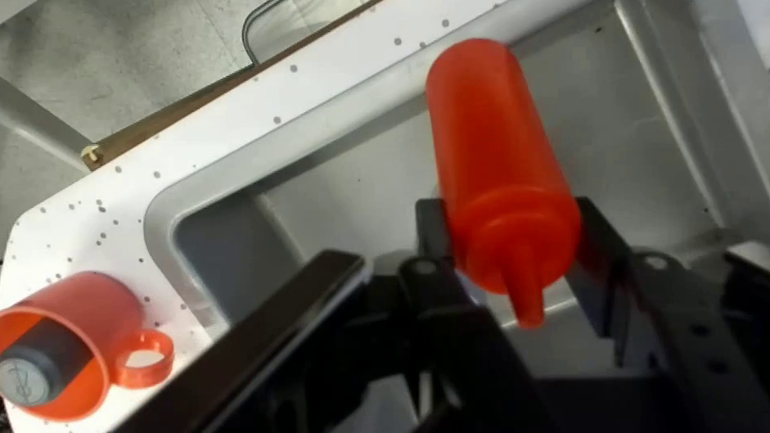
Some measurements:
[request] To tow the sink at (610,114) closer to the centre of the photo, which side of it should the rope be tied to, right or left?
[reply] left
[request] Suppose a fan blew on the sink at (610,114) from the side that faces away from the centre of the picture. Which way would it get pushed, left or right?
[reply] left
